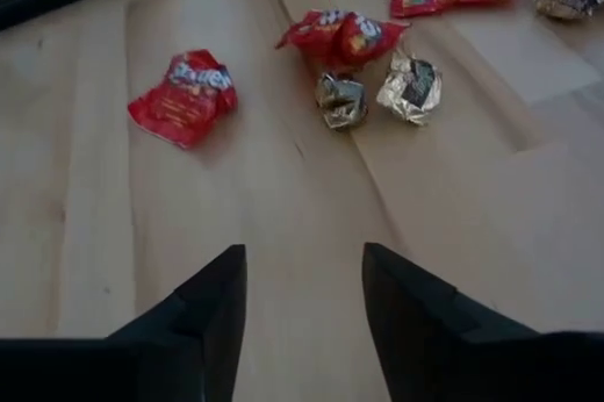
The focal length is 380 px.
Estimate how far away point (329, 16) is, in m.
0.231
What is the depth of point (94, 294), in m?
0.204
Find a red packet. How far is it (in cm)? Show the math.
Position in the image: (185, 94)
Edges: (155, 134), (221, 64)
Apparent size = √((221 - 155)² + (134 - 64)²) = 96 px
Real size ≈ 6.5 cm
Distance = focal length × real size / apparent size = 380 × 6.5 / 96 = 25.7 cm
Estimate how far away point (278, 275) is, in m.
0.185
